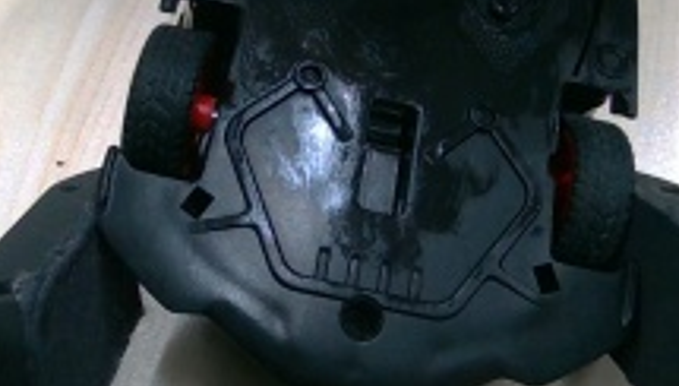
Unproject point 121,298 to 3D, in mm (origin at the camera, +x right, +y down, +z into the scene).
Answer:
(-28, 14, 87)

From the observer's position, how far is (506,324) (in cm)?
7.6

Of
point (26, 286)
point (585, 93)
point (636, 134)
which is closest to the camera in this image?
point (26, 286)

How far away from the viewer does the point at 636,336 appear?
0.270 ft

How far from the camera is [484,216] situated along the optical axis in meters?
0.077

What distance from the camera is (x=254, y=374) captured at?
106 millimetres

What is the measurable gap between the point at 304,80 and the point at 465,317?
32 millimetres

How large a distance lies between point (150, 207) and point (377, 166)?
0.026m

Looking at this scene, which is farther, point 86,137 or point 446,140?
point 86,137

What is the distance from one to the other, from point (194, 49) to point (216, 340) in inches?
1.98

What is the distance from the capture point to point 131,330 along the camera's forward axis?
0.101m

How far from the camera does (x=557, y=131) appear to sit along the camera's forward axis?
0.083 meters

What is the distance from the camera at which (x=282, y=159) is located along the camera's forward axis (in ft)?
0.252

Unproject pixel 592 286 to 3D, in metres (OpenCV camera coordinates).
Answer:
(0.028, 0.010, 0.079)

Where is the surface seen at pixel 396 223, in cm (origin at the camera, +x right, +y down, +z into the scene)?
(0.6, 0.3, 7.6)

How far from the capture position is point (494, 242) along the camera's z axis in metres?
0.077

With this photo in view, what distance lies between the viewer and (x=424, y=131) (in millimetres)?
77

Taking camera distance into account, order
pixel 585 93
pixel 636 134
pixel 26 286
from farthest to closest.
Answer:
pixel 636 134 → pixel 585 93 → pixel 26 286

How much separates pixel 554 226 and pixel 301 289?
31mm

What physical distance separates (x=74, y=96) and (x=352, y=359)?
88 millimetres

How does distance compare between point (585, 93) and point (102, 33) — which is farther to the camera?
point (102, 33)

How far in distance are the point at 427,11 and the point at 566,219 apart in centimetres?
2.9
